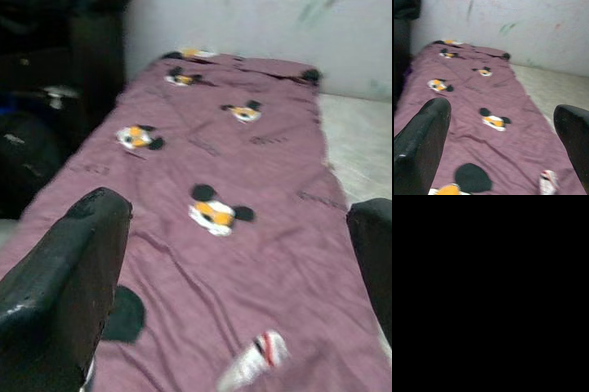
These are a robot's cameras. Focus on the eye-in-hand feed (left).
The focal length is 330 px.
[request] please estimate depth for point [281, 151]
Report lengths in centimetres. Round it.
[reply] 84 cm, roughly.
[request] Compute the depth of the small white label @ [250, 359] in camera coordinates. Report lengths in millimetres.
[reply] Its depth is about 409 mm.
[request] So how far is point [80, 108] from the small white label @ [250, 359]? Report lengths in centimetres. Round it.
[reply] Approximately 98 cm.
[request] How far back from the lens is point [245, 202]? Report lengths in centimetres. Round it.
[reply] Estimated at 68 cm.
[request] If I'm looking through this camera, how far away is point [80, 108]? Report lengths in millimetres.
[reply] Close to 1128 mm.
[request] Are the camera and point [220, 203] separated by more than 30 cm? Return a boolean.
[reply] True
